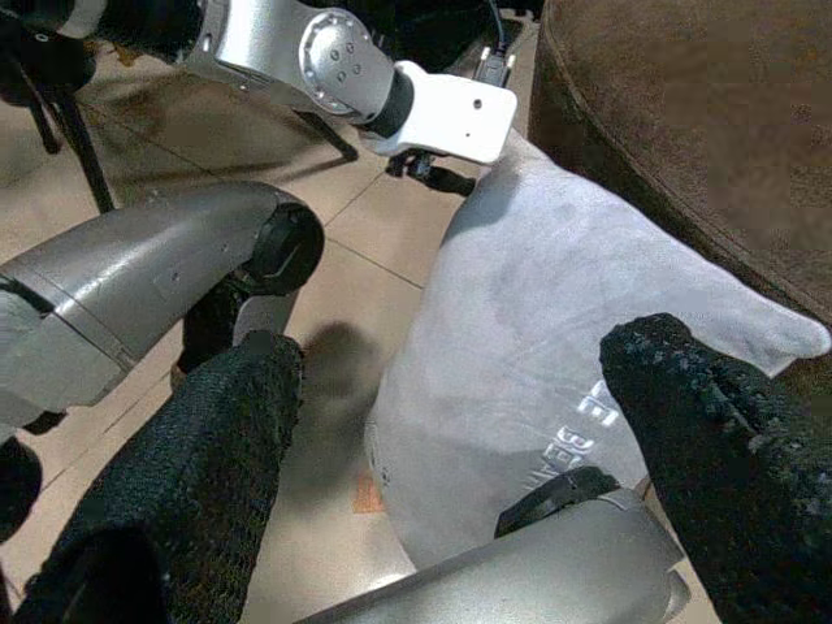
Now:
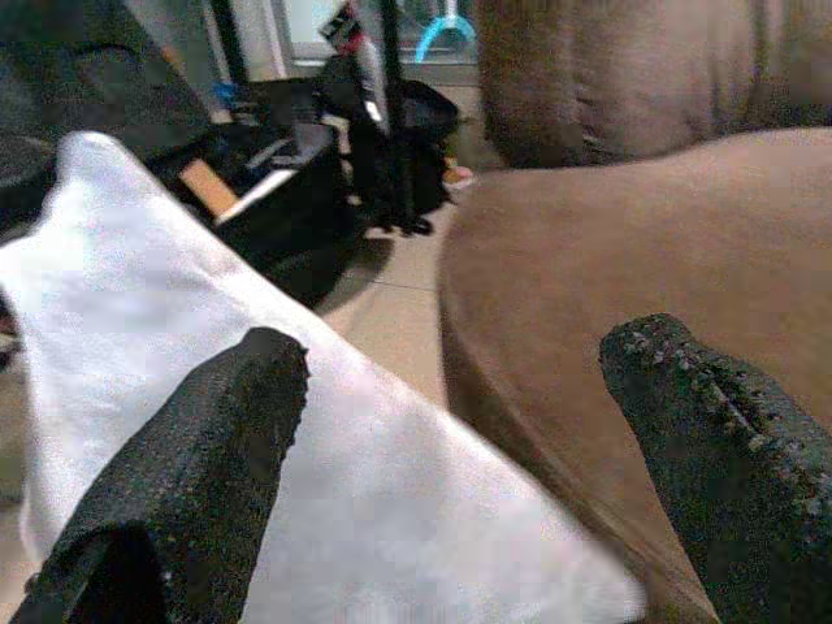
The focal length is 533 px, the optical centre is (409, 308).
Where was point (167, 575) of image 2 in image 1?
on the gripper
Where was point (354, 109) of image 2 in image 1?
out of view
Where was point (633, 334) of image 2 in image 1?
on the gripper
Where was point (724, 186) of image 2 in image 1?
out of view
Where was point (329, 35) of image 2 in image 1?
out of view
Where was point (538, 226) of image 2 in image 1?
out of view
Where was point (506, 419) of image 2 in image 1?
[568, 84]
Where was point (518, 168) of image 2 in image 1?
out of view
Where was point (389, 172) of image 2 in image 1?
out of view
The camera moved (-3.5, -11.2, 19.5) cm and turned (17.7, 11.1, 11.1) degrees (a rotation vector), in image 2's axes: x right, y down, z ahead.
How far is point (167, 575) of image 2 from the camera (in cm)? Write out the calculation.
Match in image 1: it moves with the camera, so can't triangulate
Estimated depth: about 5.6 cm
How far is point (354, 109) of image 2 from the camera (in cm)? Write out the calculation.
Match in image 1: out of view, so can't triangulate
Estimated depth: about 102.9 cm
